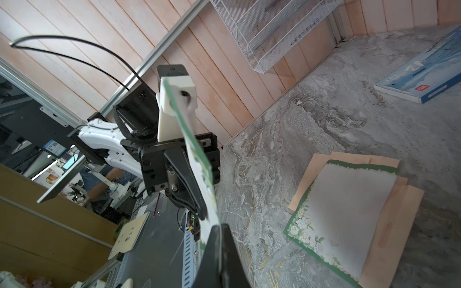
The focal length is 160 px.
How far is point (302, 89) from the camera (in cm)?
60.0
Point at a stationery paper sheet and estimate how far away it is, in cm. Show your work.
Location: (332, 223)
Edges: (320, 260), (354, 164)
Size in the image = sqrt((354 - 320)**2 + (260 - 164)**2) = 102 px
Physical size ~ 17.3 cm
Depth = focal length * physical size / size in the image = 160 * 17.3 / 102 = 27.1 cm
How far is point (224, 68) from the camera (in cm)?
66.1
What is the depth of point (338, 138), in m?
0.379
